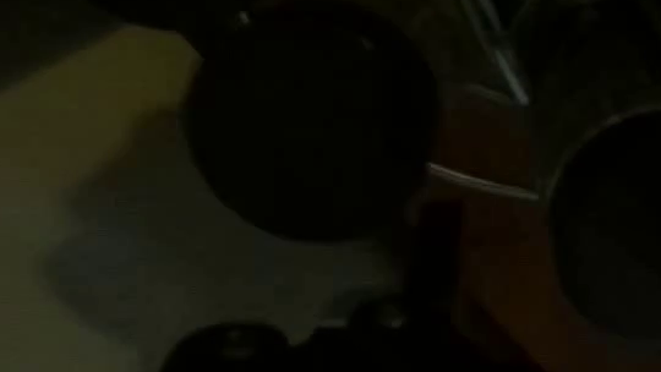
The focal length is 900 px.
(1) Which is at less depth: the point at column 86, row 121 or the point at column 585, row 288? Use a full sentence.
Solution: In this photo, of the point at column 86, row 121 and the point at column 585, row 288, the one closer to the camera is the point at column 585, row 288.
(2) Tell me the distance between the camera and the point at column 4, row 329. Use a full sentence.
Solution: The range from the camera to the point at column 4, row 329 is 29.2 cm.
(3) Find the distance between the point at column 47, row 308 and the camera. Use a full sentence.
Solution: The point at column 47, row 308 has a depth from the camera of 30.6 cm.
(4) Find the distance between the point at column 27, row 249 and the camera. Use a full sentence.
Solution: The z-distance from the camera to the point at column 27, row 249 is 31.3 cm.
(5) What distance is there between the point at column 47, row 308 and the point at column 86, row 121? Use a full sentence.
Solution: The distance of the point at column 47, row 308 from the point at column 86, row 121 is about 8.6 cm.
